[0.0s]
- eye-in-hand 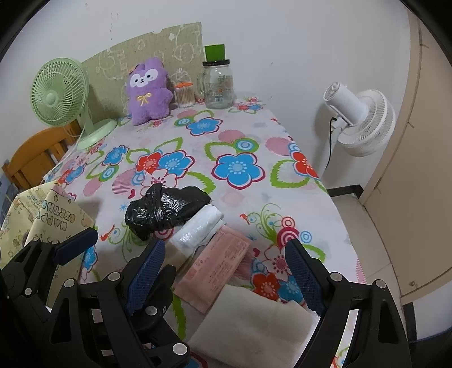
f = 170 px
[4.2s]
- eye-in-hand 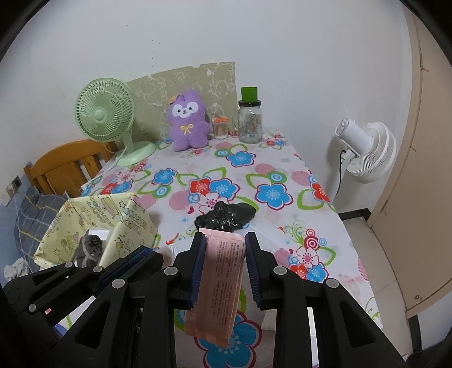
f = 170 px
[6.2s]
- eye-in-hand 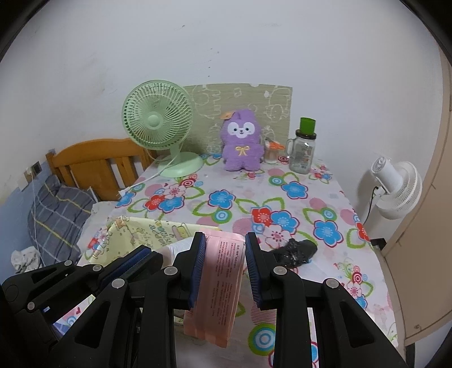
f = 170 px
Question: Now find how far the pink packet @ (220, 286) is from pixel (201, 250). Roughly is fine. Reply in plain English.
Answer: The straight-line distance between pixel (201, 250) and the pink packet @ (220, 286) is 0.03 meters.

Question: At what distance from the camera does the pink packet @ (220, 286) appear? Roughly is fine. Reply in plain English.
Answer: The pink packet @ (220, 286) sits 0.11 meters from the camera.

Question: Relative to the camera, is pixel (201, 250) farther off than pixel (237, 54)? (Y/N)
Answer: N.

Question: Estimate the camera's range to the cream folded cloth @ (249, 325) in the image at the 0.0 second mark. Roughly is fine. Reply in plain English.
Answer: The cream folded cloth @ (249, 325) in the image at the 0.0 second mark lies at roughly 0.11 meters from the camera.

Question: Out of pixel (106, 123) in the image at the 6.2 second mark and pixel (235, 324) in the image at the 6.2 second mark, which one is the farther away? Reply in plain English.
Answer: Of pixel (106, 123) in the image at the 6.2 second mark and pixel (235, 324) in the image at the 6.2 second mark, the camera is farther from pixel (106, 123) in the image at the 6.2 second mark.

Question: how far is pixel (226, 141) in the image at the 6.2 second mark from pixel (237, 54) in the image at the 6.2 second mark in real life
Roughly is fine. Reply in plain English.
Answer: distance from pixel (237, 54) in the image at the 6.2 second mark to pixel (226, 141) in the image at the 6.2 second mark is roughly 0.33 meters

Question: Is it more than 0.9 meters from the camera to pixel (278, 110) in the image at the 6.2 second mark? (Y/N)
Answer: N.

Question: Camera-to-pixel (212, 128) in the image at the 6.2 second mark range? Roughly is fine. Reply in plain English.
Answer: The depth at pixel (212, 128) in the image at the 6.2 second mark is 0.64 meters.

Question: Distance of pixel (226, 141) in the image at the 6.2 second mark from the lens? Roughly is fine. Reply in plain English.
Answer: Seen from the camera, pixel (226, 141) in the image at the 6.2 second mark lies at a depth of 0.57 meters.

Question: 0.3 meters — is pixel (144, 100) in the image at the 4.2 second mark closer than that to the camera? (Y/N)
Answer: N.

